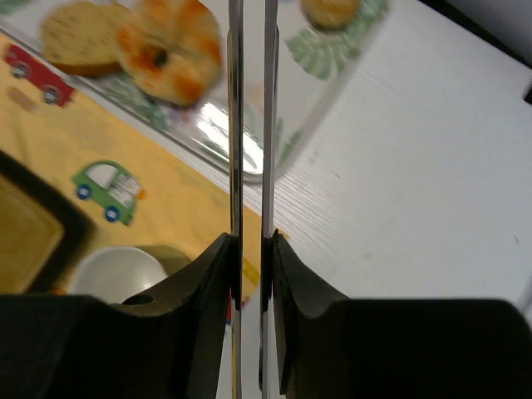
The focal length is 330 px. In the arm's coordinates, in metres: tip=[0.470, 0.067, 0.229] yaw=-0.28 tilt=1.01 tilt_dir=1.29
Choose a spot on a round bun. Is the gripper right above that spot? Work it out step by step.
Round bun: at (169, 51)
Where the gripper would land: (260, 242)
Gap right in the picture ≈ -0.099 m
Gap up in the picture ≈ 0.198 m
Picture right, in the arm's axes = (cos(yaw), sin(yaw)) = (cos(-0.28), sin(-0.28)) = (0.961, -0.276)
Picture up, in the arm's axes = (-sin(yaw), cos(yaw)) = (0.276, 0.961)
Move = gap right × picture right + gap up × picture up = -0.099 × (0.961, -0.276) + 0.198 × (0.276, 0.961) = (-0.040, 0.218) m
New position = tip + move = (0.470, 0.067) + (-0.040, 0.218) = (0.430, 0.285) m
Distance to move = √((-0.040)² + 0.218²) = 0.222 m
Lined up (within 0.02 m)? 0.222 ≥ 0.02, so no
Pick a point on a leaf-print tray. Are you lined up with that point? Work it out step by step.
Leaf-print tray: at (317, 58)
Where the gripper would land: (260, 242)
Gap right in the picture ≈ 0.063 m
Gap up in the picture ≈ 0.214 m
Picture right, in the arm's axes = (cos(yaw), sin(yaw)) = (cos(-0.28), sin(-0.28)) = (0.961, -0.276)
Picture up, in the arm's axes = (-sin(yaw), cos(yaw)) = (0.276, 0.961)
Move = gap right × picture right + gap up × picture up = 0.063 × (0.961, -0.276) + 0.214 × (0.276, 0.961) = (0.120, 0.188) m
New position = tip + move = (0.470, 0.067) + (0.120, 0.188) = (0.590, 0.255) m
Distance to move = √(0.120² + 0.188²) = 0.223 m
Lined up (within 0.02 m)? 0.223 ≥ 0.02, so no
